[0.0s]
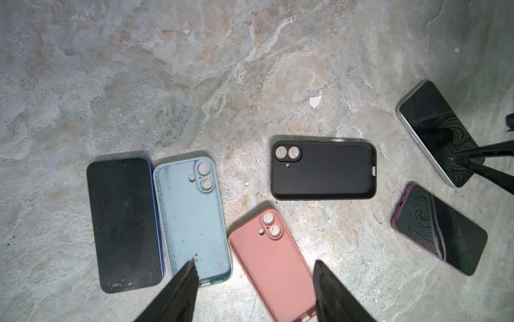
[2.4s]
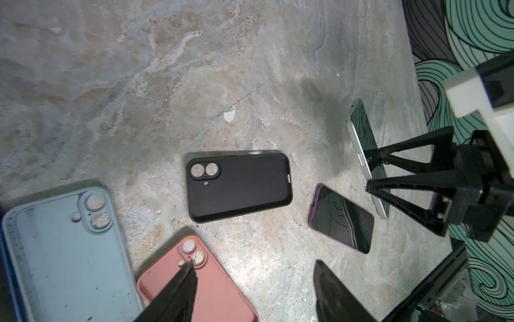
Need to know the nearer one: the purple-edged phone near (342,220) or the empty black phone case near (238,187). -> The empty black phone case.
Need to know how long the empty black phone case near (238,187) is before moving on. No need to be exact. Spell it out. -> Fifteen centimetres.
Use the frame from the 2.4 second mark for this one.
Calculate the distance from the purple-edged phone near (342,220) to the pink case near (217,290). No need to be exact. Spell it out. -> Twenty-three centimetres.
